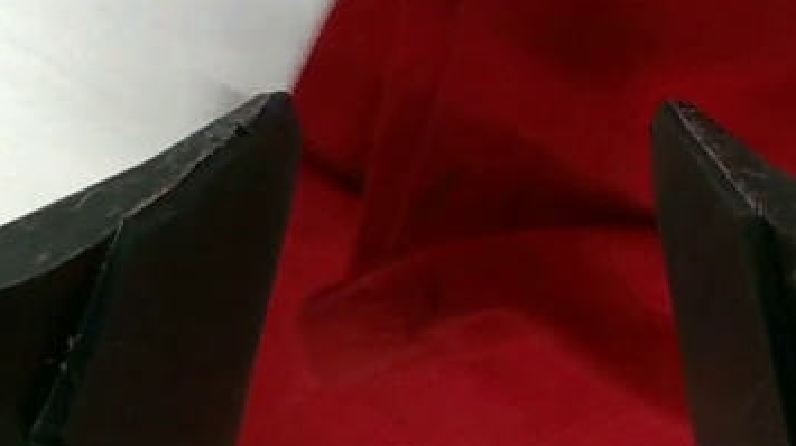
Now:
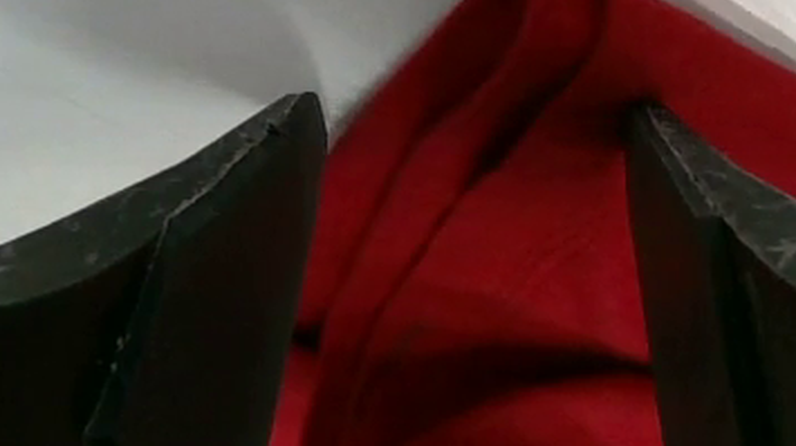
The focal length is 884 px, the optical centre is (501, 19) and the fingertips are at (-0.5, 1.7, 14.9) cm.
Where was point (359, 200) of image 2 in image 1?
[375, 31]
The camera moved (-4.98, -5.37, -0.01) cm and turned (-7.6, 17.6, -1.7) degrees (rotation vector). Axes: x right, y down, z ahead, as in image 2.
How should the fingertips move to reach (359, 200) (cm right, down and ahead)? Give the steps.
Same point in image 1: (375, 31)
Lens distortion: small
Corrected for the turn = (375, 31) rotated by (7.6, -17.6, 1.7) degrees = (74, -101)
Parallax in y = -101 − 200 = -301 px
Pixels from centre = -101 − 19 = -120 px
Depth = (focal length × move down − pixels from centre × move ahead) / parallax = (884 × (-5.37) − (-120) × (-0.01)) / (-301) = (-4747.08 − 1.2) / (-301) = -4748.28 / (-301) = 15.8 cm
Right of the camera = (x − centre x) × depth / focal length = (359 − 501) × 15.8 / 884 = -2.5 cm
Down from the camera = (y − centre y) × depth / focal length = (200 − 19) × 15.8 / 884 = 3.2 cm
From the fingertips = (right, down, depth) − fingertips = (-2.5, 3.2, 15.8) − (-0.5, 1.7, 14.9) = (-2.0, 1.5, 0.9) cm
Would the fingertips close on that exact spot? maybe
